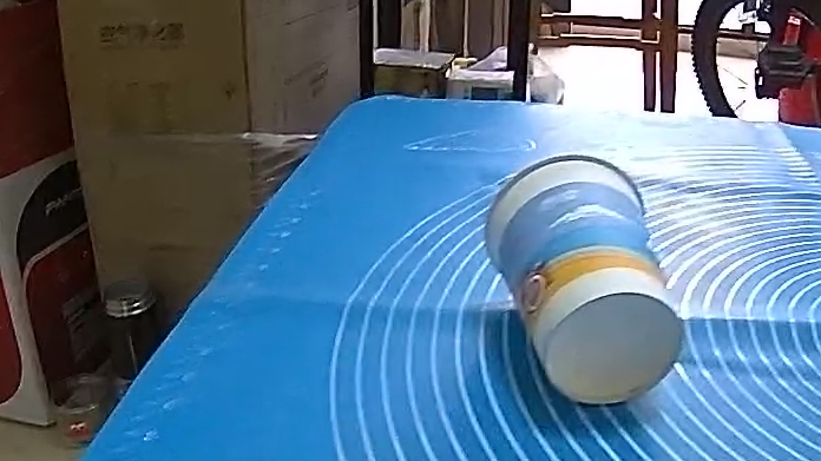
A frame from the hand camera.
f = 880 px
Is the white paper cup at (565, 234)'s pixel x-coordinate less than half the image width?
No
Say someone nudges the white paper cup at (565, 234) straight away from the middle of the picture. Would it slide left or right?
Right
